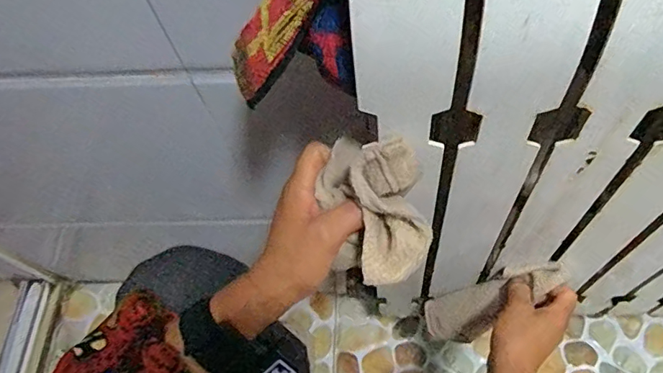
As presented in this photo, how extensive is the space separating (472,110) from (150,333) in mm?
271

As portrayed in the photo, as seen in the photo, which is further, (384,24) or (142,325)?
(142,325)

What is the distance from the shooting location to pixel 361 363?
83.2cm

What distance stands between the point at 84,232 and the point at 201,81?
62.0cm

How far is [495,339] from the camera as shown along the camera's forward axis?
0.49 meters

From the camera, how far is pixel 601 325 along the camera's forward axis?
0.81m

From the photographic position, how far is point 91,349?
0.40 metres

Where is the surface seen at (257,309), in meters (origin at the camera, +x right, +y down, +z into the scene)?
(-0.055, 0.093, 0.370)

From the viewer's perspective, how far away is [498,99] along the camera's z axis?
30.1 cm

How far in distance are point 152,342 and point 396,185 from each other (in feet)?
0.67

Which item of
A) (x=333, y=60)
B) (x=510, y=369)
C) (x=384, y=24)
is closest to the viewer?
(x=384, y=24)

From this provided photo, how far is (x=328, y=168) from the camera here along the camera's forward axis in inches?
15.01

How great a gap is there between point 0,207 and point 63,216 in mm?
100

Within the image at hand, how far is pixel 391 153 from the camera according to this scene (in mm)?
334

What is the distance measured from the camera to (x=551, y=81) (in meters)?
0.28

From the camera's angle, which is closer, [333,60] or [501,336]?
[333,60]

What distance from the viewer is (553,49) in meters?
0.26

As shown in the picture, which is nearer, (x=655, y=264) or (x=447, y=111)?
(x=447, y=111)

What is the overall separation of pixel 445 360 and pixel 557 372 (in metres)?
0.19

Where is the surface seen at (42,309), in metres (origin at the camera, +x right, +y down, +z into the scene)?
(-0.530, 0.229, 0.943)

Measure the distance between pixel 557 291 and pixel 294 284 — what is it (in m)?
0.32

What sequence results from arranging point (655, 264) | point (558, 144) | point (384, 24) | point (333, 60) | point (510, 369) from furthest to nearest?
point (655, 264) → point (510, 369) → point (558, 144) → point (333, 60) → point (384, 24)

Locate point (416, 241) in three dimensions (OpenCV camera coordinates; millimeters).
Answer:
(65, 42, 362)
